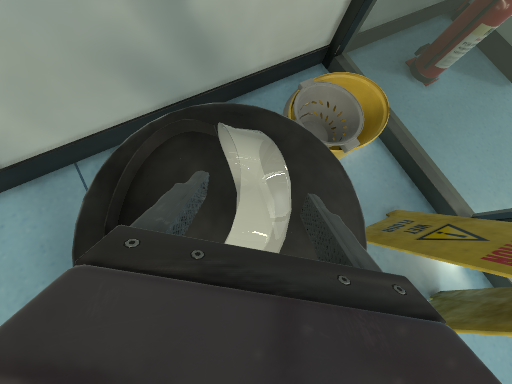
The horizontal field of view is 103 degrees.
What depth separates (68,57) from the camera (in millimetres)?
479

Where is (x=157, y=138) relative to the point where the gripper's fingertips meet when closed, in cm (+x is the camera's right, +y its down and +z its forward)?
(-10.3, -5.8, 2.7)

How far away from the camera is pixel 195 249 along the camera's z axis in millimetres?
68

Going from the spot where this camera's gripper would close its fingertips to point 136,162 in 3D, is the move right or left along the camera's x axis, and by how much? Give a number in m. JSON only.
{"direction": "left", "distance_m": 0.124}

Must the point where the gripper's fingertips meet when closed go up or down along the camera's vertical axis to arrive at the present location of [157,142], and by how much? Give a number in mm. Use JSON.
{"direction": "up", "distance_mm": 56}

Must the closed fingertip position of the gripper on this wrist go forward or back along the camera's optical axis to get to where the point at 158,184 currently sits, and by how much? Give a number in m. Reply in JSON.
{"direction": "forward", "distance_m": 0.035}

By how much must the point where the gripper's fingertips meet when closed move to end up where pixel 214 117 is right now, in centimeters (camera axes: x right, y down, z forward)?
(-5.2, -9.5, 6.6)

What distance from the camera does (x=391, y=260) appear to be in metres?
0.818

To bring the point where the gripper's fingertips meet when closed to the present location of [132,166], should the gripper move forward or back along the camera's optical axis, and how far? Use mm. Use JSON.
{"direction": "forward", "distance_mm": 23}

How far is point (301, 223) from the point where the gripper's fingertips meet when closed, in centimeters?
7.5

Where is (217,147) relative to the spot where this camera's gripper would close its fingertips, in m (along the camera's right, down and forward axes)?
(-0.046, -0.055, 0.056)

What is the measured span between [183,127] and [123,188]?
0.086 metres

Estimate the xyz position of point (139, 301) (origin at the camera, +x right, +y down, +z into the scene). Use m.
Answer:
(-0.027, 0.025, 0.047)

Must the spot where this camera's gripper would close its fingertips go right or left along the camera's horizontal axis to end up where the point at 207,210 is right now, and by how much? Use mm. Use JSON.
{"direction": "left", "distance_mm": 53}

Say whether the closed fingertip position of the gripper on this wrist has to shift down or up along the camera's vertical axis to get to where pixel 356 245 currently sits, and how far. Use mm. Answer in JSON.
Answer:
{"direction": "down", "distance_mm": 28}

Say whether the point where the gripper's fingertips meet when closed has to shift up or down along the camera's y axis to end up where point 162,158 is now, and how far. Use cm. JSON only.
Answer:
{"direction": "up", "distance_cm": 4.0}

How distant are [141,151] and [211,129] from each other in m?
0.075

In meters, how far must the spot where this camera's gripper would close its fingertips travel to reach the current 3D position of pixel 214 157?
0.083

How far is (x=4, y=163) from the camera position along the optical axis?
0.624m
